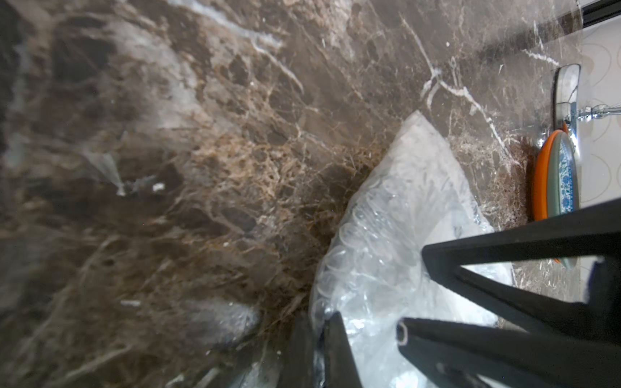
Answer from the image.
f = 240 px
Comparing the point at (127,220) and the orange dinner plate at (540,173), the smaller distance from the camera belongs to the point at (127,220).
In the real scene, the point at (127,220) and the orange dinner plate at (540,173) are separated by 359 millimetres, point to point.
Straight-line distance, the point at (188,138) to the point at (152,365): 67 millimetres.
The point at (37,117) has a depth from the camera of 61 millimetres.
